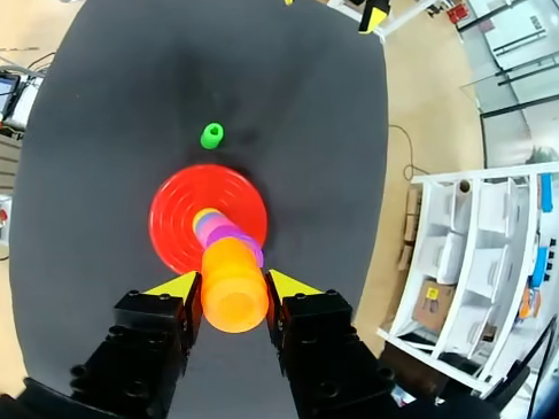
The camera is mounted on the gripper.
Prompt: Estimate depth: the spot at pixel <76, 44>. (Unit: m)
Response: The depth is 0.232 m.

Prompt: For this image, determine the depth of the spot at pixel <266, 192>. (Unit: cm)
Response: Roughly 37.7 cm from the viewpoint.

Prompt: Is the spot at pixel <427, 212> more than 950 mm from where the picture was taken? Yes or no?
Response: Yes.

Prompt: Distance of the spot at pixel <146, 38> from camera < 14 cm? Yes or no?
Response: No.

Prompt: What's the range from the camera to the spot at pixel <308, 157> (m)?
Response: Maybe 0.400 m.

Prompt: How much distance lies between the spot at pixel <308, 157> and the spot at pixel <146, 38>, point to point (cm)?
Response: ~34.9 cm

